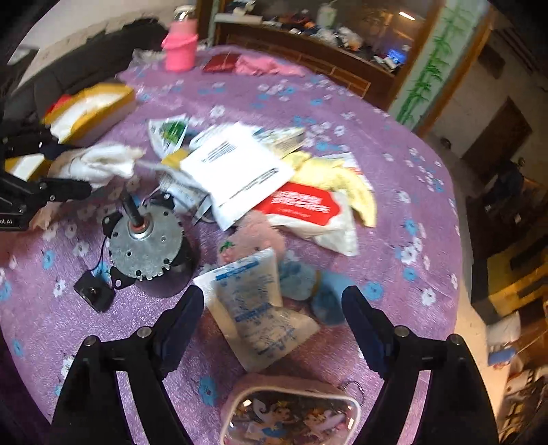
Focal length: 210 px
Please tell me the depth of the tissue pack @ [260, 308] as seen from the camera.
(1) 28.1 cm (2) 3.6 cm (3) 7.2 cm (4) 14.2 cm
(4)
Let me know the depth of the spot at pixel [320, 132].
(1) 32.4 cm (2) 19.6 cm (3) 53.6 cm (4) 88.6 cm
(1)
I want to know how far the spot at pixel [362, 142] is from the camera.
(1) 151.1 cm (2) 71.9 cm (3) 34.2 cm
(3)
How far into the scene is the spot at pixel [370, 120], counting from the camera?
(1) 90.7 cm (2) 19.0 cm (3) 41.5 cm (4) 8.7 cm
(3)
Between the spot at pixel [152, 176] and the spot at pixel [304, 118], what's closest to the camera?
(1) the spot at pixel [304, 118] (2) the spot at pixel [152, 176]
(2)
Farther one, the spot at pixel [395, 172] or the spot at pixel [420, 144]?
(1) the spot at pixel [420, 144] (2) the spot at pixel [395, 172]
(1)
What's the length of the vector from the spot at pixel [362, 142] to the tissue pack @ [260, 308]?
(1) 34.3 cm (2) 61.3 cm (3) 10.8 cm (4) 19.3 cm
(1)
